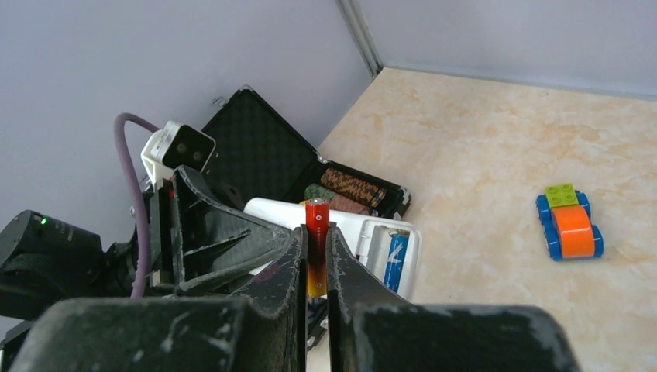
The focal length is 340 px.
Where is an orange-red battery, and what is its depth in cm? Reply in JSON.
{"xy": [315, 204], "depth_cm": 13.7}
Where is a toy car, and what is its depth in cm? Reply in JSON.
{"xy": [573, 236], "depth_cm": 39.2}
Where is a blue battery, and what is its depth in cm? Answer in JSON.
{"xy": [400, 238], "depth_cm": 18.9}
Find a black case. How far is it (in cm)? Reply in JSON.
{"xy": [266, 160], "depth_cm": 64.6}
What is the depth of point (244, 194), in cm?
63.3
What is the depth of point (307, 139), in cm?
81.0
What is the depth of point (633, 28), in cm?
45.1
